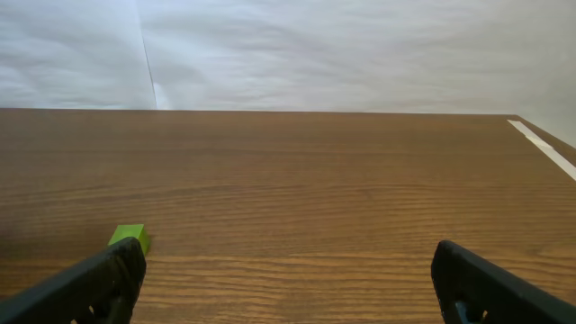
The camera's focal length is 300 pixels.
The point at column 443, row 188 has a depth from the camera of 42.9 centimetres.
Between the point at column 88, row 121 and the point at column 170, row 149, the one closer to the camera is the point at column 170, row 149.
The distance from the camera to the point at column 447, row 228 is 36.1 centimetres.
